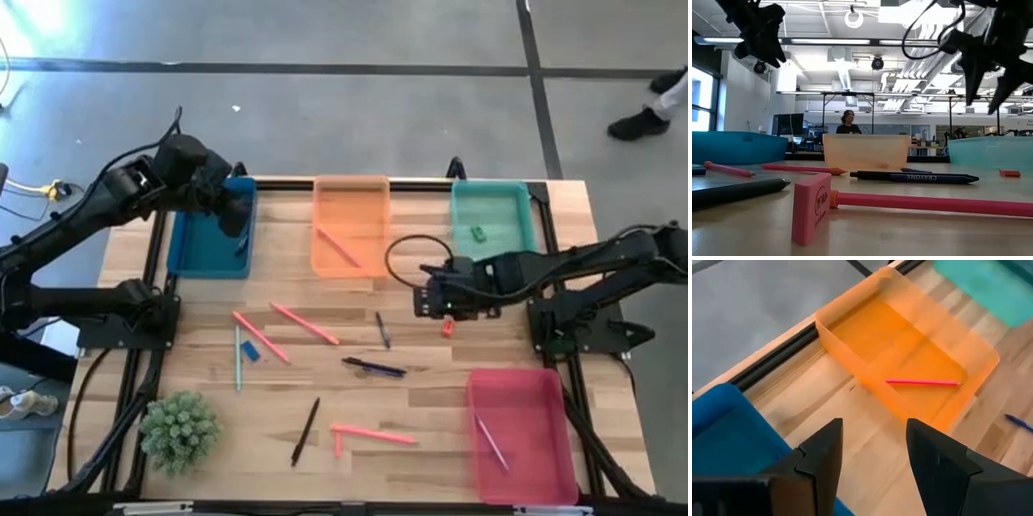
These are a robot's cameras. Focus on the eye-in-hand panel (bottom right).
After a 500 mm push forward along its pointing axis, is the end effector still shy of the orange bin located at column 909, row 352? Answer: no
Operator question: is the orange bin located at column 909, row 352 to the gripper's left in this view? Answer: no
